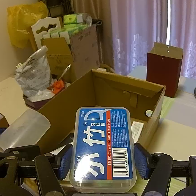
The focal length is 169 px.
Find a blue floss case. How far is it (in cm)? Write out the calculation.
Pixel: (104, 144)
Edges: (72, 150), (132, 150)
Apparent size = 132 − 72 = 60 px
Real size ≈ 4.7 cm
Distance from the camera = focal length × real size / apparent size = 169 × 4.7 / 60 = 13.2 cm
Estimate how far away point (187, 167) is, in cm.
8.4
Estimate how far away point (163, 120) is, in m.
0.472
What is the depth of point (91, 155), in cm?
12.2
